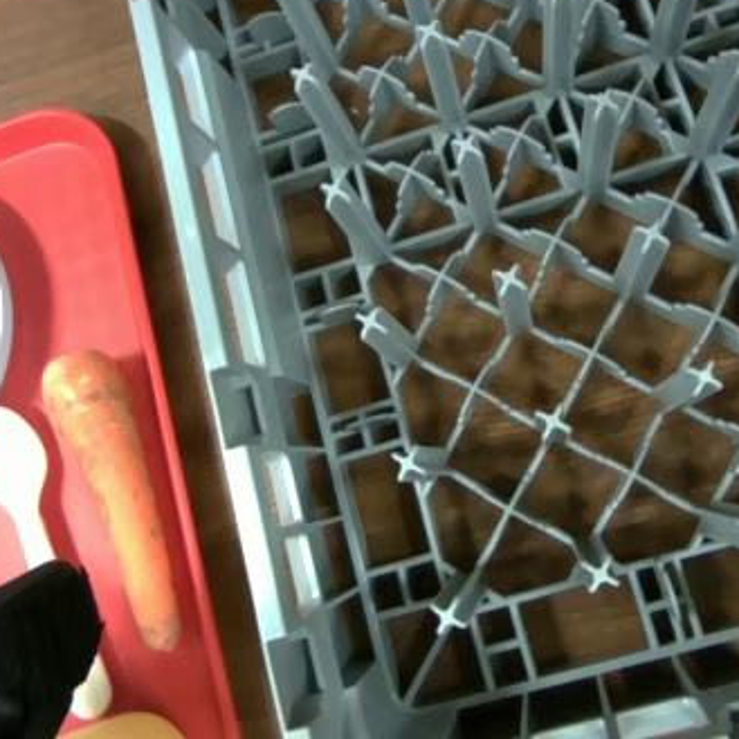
Measuring the gap starting at the carrot and ending at the gripper, which direction would the ruler point, from the camera's view, right or left?
Right.

Would the carrot mostly fit inside a crop of the image's right half?
No.

If this photo were flipped left to right, which half would the part of the red tray @ (x=30, y=169) appear in, right or left?
Right.

